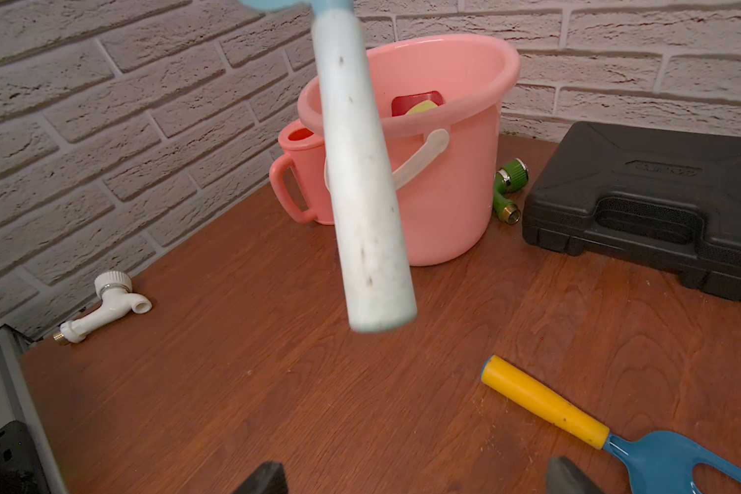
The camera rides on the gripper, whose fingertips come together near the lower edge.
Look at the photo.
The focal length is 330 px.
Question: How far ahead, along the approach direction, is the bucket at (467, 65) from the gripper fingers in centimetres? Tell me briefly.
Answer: I'd say 37.1 cm.

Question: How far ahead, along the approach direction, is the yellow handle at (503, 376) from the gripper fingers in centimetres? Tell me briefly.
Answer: I'd say 16.2 cm.

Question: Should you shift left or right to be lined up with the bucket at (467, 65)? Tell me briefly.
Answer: Right, I think.

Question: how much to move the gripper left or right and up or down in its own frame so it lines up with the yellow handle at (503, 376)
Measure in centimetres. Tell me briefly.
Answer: Move 7.0 cm right and 10.0 cm down.

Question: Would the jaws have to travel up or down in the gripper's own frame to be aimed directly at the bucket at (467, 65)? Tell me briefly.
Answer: You'd move up.

